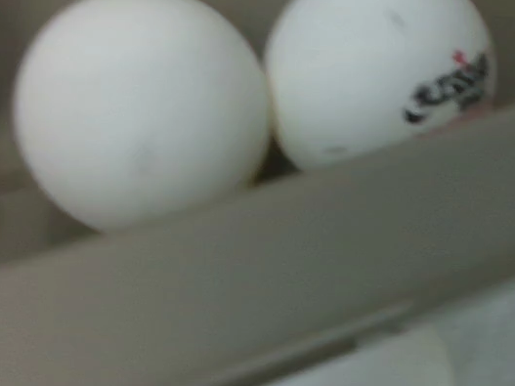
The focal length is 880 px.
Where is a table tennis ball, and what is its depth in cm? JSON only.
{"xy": [378, 59], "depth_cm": 13.1}
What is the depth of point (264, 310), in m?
0.07
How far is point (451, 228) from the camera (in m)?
0.07
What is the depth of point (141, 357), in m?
0.06
